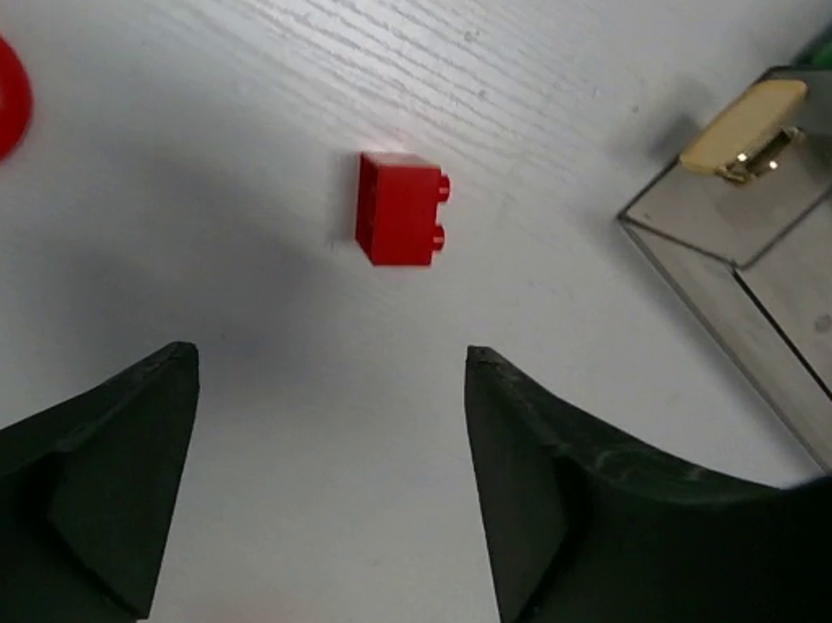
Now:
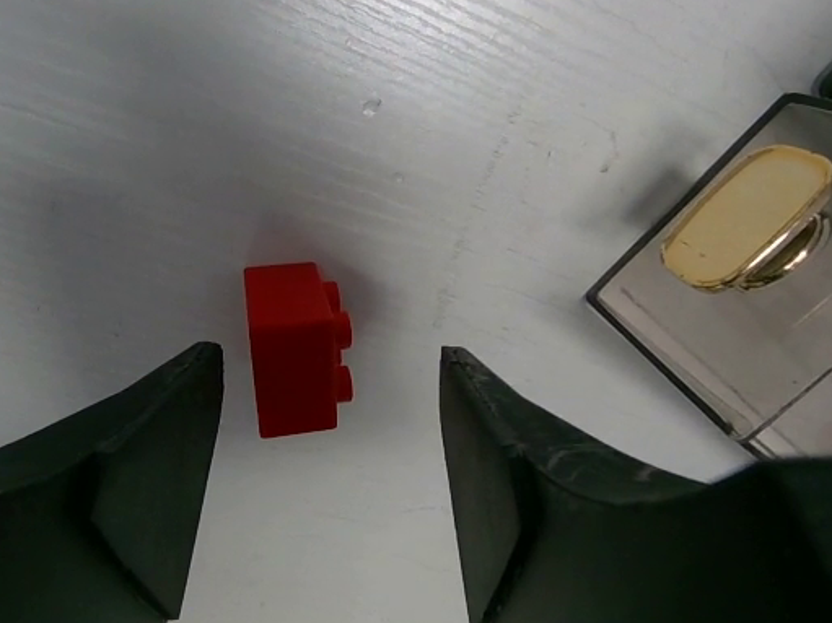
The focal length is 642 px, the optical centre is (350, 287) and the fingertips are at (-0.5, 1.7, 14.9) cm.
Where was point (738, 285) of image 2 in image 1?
[736, 171]
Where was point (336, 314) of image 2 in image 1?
[438, 178]
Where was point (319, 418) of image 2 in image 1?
[417, 260]
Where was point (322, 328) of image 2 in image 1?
[425, 189]
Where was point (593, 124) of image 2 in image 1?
[627, 72]
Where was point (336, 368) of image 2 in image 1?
[432, 221]
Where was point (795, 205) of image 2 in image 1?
[777, 113]
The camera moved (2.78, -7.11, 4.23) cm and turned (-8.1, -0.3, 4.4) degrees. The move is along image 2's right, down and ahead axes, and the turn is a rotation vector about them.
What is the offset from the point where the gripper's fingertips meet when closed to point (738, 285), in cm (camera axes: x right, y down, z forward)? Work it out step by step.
Match in image 1: (736, 171)
Lens distortion: small
Without the rotation = (736, 171) rotated by (8.1, 0.3, -4.4) degrees = (742, 42)
Parallax in y = 42 - 285 = -243 px
Pixels from centre = 42 - 287 = -245 px
Depth = (focal length × move down - pixels from centre × move ahead) / parallax = (642 × (-7.11) - (-245) × 4.23) / (-243) = (-4564.62 - (-1036.35)) / (-243) = -3528.27 / (-243) = 14.5 cm
Right of the camera = (x - centre x) × depth / focal length = (738 - 350) × 14.5 / 642 = 8.8 cm
Down from the camera = (y - centre y) × depth / focal length = (285 - 287) × 14.5 / 642 = 0.0 cm
From the fingertips = (right, down, depth) - fingertips = (8.8, 0.0, 14.5) - (-0.5, 1.7, 14.9) = (9.3, -1.7, -0.4) cm
Is that point where the fingertips would close? no
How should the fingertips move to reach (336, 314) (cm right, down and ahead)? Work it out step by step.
Match in image 1: (438, 178)
Lens distortion: small
Without the rotation = (438, 178) rotated by (8.1, 0.3, -4.4) degrees = (432, 75)
Parallax in y = 75 - 314 = -239 px
Pixels from centre = 75 - 287 = -212 px
Depth = (focal length × move down - pixels from centre × move ahead) / parallax = (642 × (-7.11) - (-212) × 4.23) / (-239) = (-4564.62 - (-896.76)) / (-239) = -3667.86 / (-239) = 15.3 cm
Right of the camera = (x - centre x) × depth / focal length = (336 - 350) × 15.3 / 642 = -0.3 cm
Down from the camera = (y - centre y) × depth / focal length = (314 - 287) × 15.3 / 642 = 0.6 cm
From the fingertips = (right, down, depth) - fingertips = (-0.3, 0.6, 15.3) - (-0.5, 1.7, 14.9) = (0.2, -1.1, 0.4) cm
Is that point where the fingertips would close? maybe
